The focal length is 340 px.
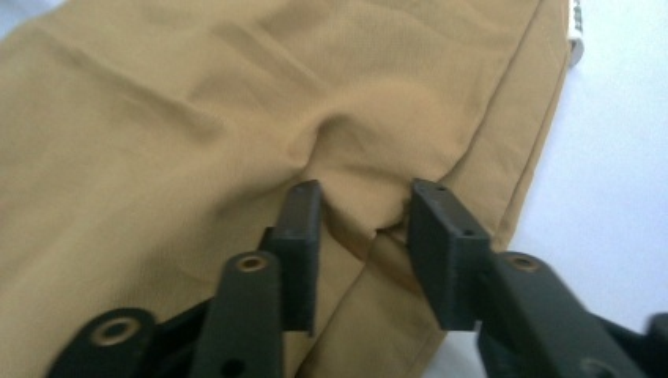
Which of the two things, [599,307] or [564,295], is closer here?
[564,295]

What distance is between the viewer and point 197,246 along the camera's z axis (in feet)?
0.345

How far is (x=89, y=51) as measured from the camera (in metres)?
0.137

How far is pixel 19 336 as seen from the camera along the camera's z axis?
0.088 meters

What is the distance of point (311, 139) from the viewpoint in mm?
121

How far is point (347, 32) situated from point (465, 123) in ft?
0.198

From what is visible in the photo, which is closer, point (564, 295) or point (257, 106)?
point (564, 295)

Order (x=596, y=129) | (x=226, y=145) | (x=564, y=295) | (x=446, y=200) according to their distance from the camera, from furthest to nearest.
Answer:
1. (x=596, y=129)
2. (x=226, y=145)
3. (x=446, y=200)
4. (x=564, y=295)

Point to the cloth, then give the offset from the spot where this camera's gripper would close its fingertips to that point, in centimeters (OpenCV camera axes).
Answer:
(196, 118), offset (-5.6, -3.1, 0.6)

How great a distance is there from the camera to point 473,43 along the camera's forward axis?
0.142 metres

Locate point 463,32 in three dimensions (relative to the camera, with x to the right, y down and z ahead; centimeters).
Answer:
(5.5, -6.6, 14.4)

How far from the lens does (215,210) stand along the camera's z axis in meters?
0.108

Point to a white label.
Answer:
(575,24)

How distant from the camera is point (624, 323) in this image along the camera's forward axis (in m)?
0.106

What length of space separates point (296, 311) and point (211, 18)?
0.382 feet

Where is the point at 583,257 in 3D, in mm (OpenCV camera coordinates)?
(84, 23, 114)

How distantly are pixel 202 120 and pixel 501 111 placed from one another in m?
0.109

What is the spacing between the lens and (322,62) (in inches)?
5.25

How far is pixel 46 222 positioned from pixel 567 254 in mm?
171
